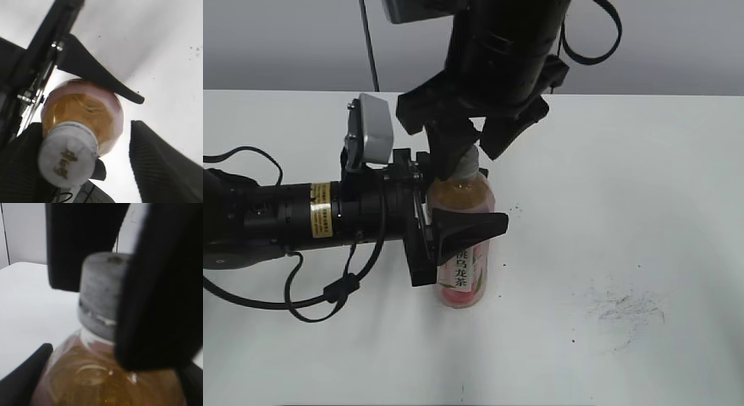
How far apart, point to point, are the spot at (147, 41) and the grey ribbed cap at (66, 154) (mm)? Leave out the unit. 240
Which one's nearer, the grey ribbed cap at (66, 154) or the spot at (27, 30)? grey ribbed cap at (66, 154)
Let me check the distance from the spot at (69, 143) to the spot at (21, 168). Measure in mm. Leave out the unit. 24
